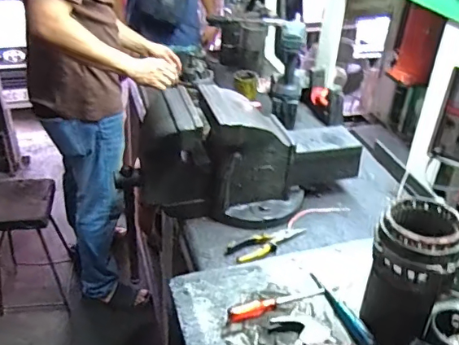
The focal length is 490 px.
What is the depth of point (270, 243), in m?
1.071
